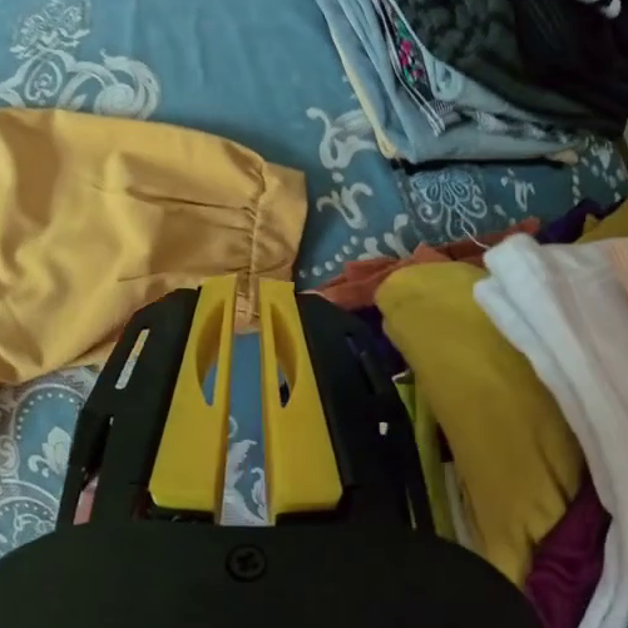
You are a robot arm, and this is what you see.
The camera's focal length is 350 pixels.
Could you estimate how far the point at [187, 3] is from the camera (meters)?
0.330 meters
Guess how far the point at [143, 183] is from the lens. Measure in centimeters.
26.5 centimeters
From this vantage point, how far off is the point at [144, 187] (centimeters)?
26.2 centimeters
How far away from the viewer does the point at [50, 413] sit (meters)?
0.236 meters
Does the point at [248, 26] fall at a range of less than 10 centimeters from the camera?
No
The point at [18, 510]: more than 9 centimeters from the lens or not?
Yes
